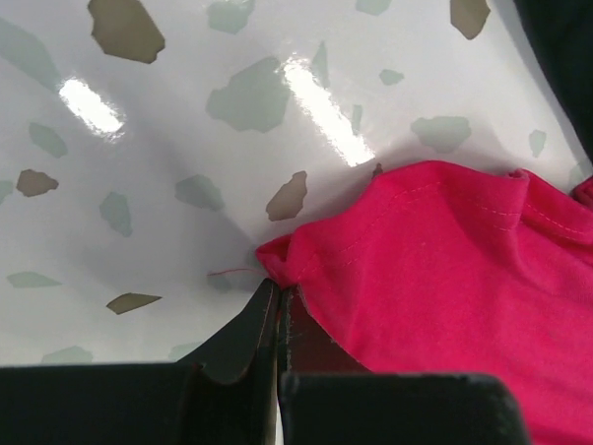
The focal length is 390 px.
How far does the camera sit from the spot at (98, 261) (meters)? 0.131m
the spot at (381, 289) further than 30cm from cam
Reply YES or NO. NO
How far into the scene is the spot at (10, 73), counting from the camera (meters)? 0.104m
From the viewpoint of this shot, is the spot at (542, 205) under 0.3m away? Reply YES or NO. YES
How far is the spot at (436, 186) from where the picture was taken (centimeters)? 14.7cm
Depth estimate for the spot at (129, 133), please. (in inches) 4.6in
